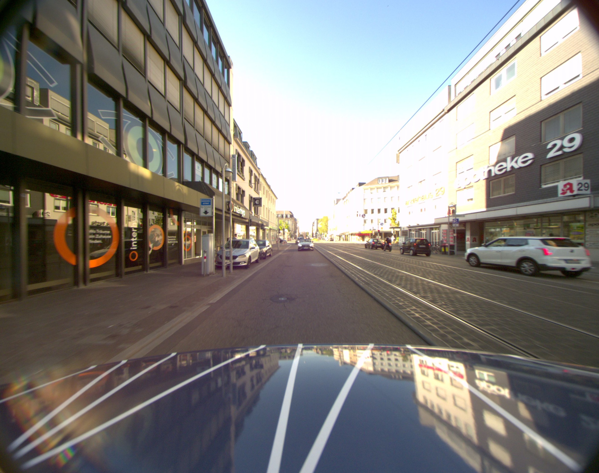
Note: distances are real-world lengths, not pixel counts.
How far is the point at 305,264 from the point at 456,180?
20594mm

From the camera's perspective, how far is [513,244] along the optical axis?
29.4 feet

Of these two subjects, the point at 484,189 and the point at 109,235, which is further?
the point at 484,189

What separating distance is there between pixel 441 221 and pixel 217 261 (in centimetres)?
2326

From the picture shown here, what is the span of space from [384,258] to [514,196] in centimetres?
1142

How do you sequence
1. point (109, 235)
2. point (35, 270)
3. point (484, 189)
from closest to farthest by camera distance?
1. point (35, 270)
2. point (109, 235)
3. point (484, 189)

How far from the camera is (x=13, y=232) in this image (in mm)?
4816

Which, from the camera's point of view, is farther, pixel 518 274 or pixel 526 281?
pixel 518 274

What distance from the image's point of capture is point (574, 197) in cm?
1205

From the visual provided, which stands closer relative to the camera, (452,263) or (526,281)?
(526,281)

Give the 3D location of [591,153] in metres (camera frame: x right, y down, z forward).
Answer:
(16.56, -4.87, 11.96)

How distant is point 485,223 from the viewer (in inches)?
752

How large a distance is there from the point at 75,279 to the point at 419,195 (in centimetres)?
3406

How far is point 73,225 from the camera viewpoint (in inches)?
238

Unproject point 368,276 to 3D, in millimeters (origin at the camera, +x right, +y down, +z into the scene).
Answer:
(2779, 1527, 8619)

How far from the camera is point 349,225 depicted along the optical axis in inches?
3005

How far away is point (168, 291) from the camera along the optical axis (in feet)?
21.5

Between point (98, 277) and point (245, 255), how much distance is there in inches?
211

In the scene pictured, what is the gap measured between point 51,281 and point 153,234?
3.62 metres

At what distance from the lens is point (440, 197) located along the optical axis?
1001 inches

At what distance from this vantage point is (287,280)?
8.11 metres

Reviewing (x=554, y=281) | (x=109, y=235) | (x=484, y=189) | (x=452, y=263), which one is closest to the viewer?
(x=109, y=235)

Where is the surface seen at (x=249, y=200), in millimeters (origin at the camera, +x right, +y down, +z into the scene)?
(-6228, -4643, 25311)
